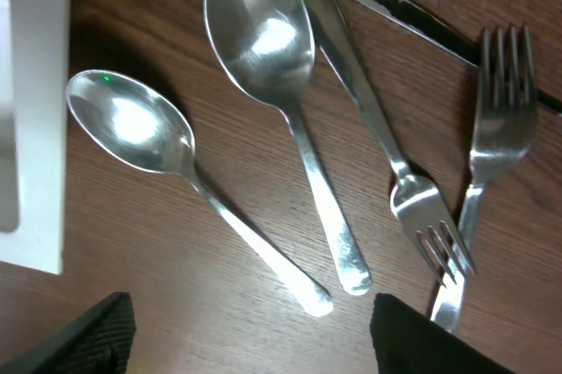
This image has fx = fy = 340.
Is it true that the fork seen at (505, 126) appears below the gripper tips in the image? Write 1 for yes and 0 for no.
0
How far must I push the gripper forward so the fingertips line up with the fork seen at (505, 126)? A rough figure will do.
8 cm
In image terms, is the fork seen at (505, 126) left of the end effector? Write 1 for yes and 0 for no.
0
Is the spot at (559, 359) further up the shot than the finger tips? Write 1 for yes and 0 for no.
0
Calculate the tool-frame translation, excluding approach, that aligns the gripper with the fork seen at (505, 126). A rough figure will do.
12 cm right; 3 cm up
